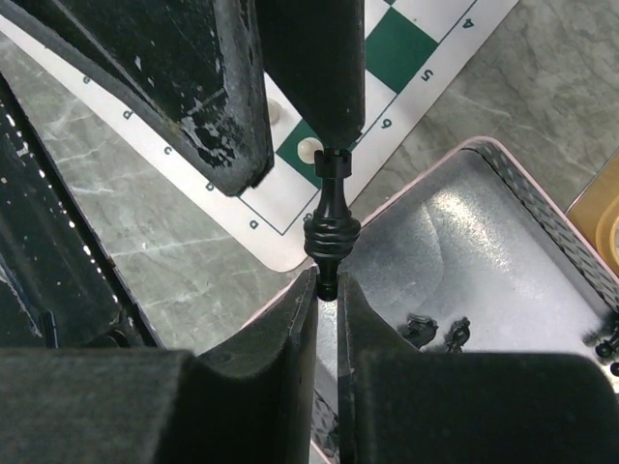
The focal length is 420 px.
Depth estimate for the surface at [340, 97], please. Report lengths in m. 0.131 meters
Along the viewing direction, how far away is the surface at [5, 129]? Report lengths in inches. 12.0 inches
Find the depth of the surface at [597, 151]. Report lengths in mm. 226 millimeters
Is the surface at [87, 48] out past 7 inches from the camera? Nope
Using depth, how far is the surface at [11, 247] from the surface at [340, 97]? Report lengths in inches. 11.2 inches
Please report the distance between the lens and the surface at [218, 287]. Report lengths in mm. 280 millimeters
